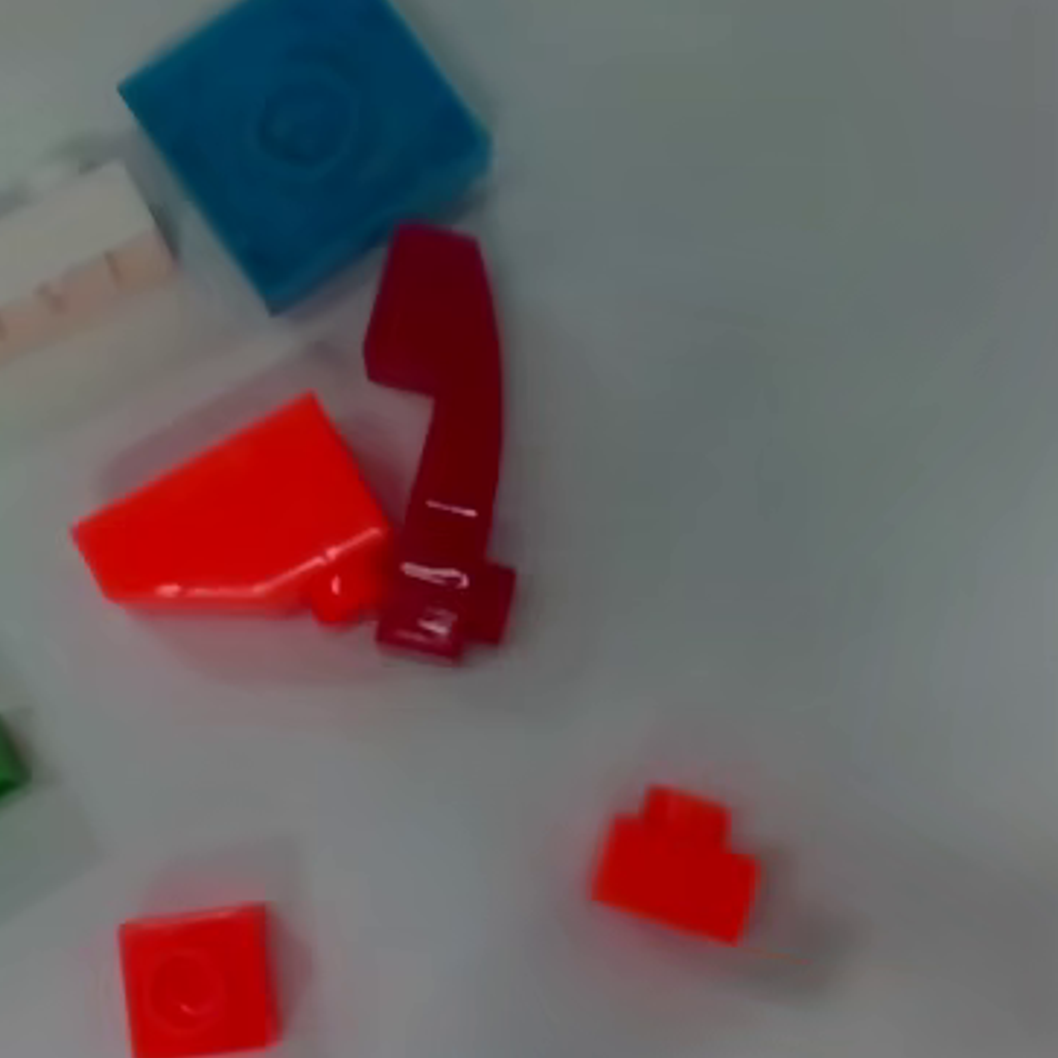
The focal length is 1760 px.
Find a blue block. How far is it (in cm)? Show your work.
Pixel: (301, 118)
Edges: (229, 10), (387, 234)
Apparent size = √((387 - 229)² + (234 - 10)²) = 274 px
Physical size ≈ 3.3 cm
Depth = focal length × physical size / apparent size = 1760 × 3.3 / 274 = 21.2 cm
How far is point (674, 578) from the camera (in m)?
0.204
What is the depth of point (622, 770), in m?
0.201
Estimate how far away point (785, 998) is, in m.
0.196
